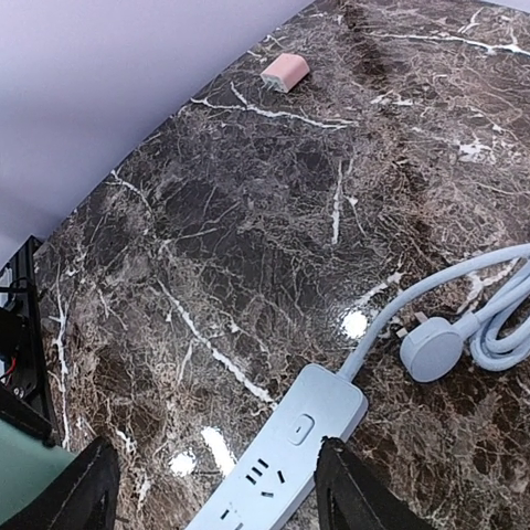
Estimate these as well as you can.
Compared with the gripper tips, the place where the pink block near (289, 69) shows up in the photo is higher.
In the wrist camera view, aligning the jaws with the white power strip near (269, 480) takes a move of 0.030 m to the right and 0.109 m down.
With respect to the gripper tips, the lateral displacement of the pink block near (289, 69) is 0.081 m to the right.
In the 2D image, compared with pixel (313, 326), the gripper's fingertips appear lower.
